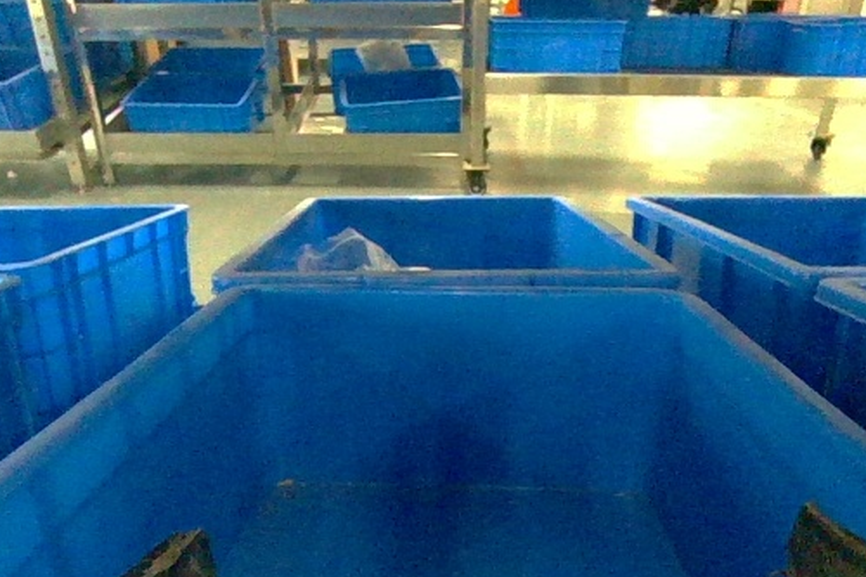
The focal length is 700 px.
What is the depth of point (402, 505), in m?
0.509
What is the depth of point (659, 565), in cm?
44.0
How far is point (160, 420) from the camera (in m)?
0.346
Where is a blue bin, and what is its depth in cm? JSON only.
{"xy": [473, 239], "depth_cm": 93.1}
